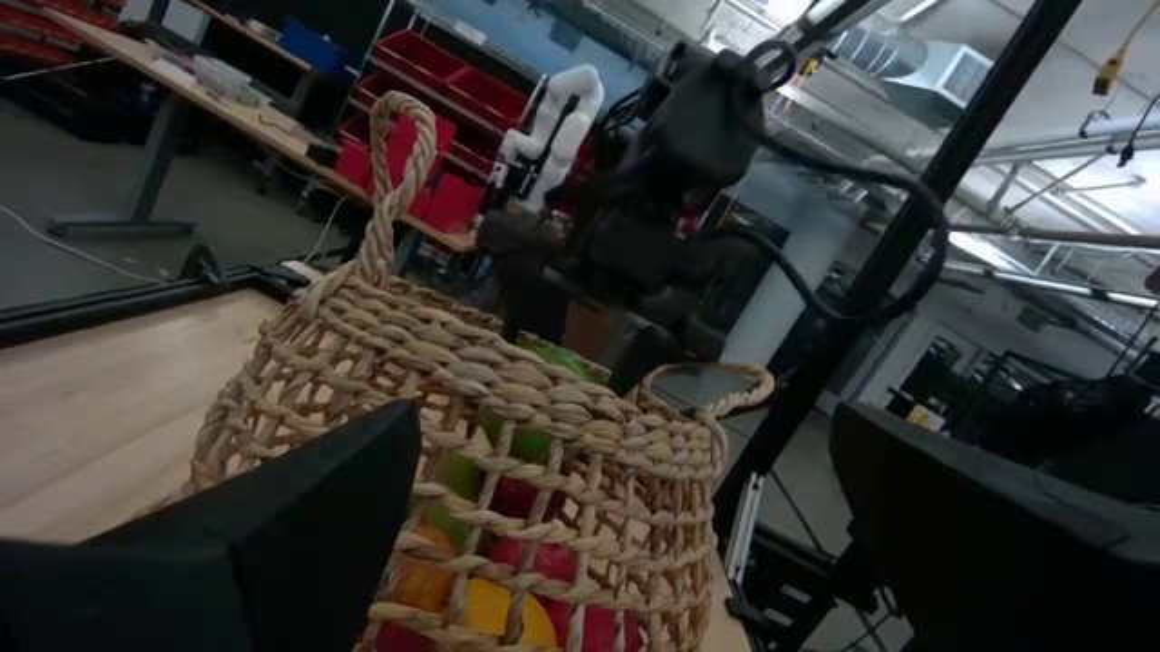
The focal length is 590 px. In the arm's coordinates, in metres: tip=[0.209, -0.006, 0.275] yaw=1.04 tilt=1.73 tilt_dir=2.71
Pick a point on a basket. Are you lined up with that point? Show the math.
Basket: pixel (492, 455)
Spot straight below the gripper: below the picture
Offset right in the picture ≈ -0.013 m
Offset up in the picture ≈ 0.127 m
Picture right, in the arm's axes = (cos(yaw), sin(yaw)) = (cos(1.04), sin(1.04)) = (0.506, 0.862)
Picture up, in the arm's axes = (-sin(yaw), cos(yaw)) = (-0.862, 0.506)
Move = offset right * picture right + offset up * picture up = -0.013 * (0.506, 0.862) + 0.127 * (-0.862, 0.506) = (-0.116, 0.053) m
Goal = tip + move = (0.209, -0.006) + (-0.116, 0.053) = (0.093, 0.047) m
Distance to move = sqrt((-0.116)^2 + 0.053^2) = 0.128 m
Lined up (within 0.02 m)? 0.128 >= 0.02, so no
